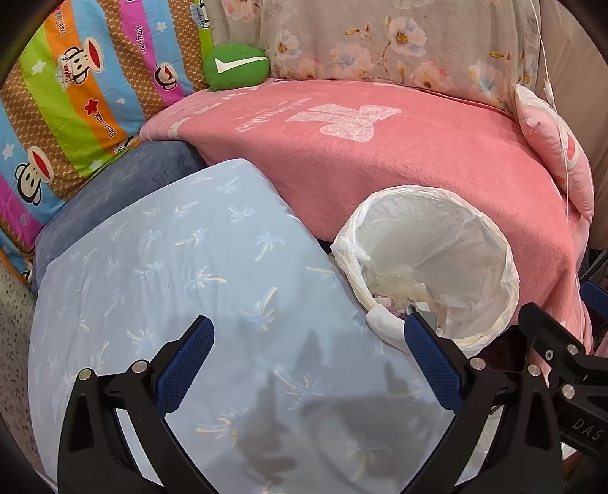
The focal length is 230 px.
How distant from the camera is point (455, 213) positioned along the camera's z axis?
316 mm

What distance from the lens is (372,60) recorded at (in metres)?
0.706

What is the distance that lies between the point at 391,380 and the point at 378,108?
2.007ft

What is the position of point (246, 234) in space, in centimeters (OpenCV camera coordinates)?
(-8.5, -2.0, 31.3)

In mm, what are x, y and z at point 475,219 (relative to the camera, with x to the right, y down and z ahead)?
(252, -43, 287)

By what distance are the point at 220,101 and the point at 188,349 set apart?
37.85 inches

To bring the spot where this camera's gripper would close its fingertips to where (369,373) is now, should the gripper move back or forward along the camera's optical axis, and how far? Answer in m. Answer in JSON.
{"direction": "forward", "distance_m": 0.053}

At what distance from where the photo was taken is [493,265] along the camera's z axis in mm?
261

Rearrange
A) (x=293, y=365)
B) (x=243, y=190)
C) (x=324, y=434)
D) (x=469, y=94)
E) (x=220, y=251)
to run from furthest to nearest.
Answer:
(x=469, y=94) → (x=243, y=190) → (x=220, y=251) → (x=293, y=365) → (x=324, y=434)

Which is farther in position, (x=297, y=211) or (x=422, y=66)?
(x=422, y=66)

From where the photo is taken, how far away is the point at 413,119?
46.7cm

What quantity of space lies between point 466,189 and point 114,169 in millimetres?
1085

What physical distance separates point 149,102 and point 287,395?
1176 mm

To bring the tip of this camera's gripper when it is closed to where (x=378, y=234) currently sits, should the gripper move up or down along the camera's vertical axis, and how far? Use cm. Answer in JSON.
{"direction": "up", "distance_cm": 5.7}

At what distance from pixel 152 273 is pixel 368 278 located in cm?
36.4

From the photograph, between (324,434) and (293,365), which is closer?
(324,434)

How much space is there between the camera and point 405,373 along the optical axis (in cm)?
17.8

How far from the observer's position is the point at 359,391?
0.173 meters

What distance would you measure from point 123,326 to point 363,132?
1.709ft

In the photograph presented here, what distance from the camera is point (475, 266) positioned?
0.307 metres

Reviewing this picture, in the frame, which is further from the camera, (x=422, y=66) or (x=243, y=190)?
(x=422, y=66)

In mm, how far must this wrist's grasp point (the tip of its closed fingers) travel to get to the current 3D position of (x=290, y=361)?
98

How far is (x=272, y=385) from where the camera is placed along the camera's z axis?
0.602 feet

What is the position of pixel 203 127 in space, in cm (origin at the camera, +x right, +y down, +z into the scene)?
(-31.2, -35.8, 57.2)

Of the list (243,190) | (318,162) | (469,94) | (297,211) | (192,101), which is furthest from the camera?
(192,101)

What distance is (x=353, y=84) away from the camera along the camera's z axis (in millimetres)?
746

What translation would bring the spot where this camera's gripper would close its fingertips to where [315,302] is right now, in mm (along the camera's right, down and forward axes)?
(7, 21, 106)
